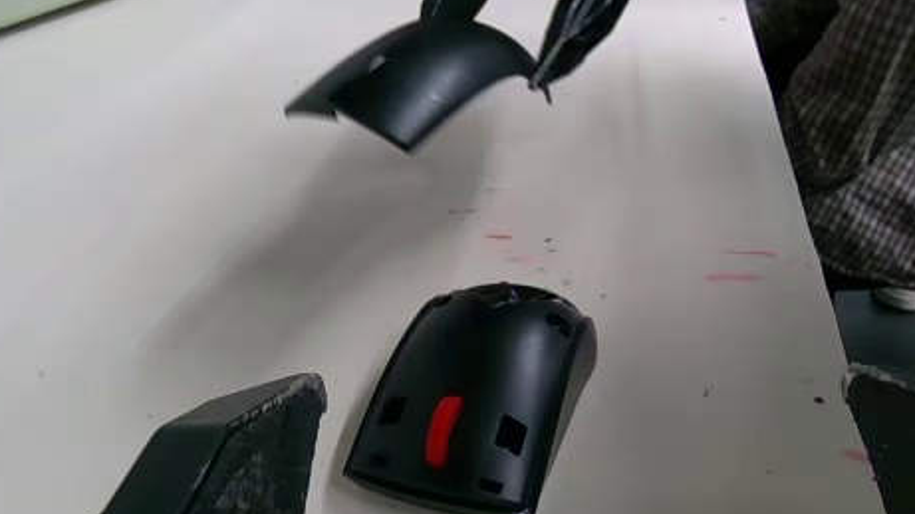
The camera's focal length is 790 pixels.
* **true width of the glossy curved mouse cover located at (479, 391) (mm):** 58
